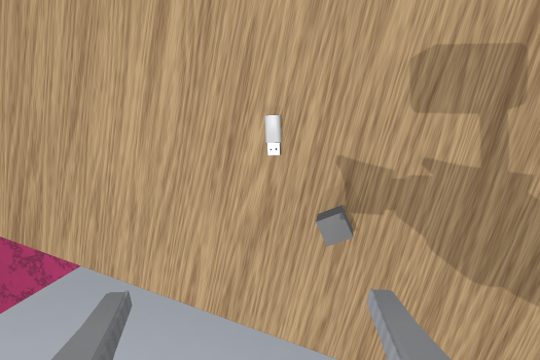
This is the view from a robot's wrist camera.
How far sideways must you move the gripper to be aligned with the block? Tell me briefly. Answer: Best guess: 7.5 centimetres to the right.
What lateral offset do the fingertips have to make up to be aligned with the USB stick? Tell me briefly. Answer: Roughly 2.2 centimetres to the right for the USB stick.
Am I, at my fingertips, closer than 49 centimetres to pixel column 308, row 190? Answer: Yep
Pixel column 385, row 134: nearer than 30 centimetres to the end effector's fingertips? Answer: Yep
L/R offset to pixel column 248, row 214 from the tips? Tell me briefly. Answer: Probably 0.1 centimetres to the left.
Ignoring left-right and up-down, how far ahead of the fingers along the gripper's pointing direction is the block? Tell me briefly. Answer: About 18.2 centimetres.
